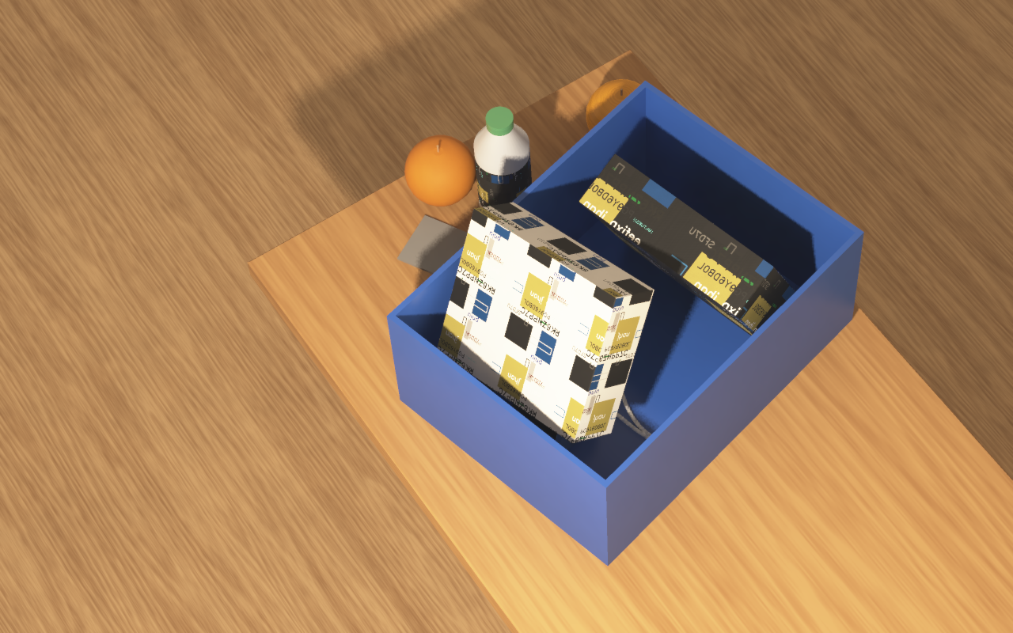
How far is the box at (544, 321) from me, looking through this camera (m)?
Answer: 2.51m.
What's the range from the camera to the spot at pixel (849, 441) (m)?
Answer: 2.66m.
Which is nearer in depth, the spot at pixel (660, 79) or the bottle at (501, 159)?
Answer: The bottle at (501, 159).
The spot at pixel (401, 388): less than 5m from camera? Answer yes or no.
Answer: Yes.
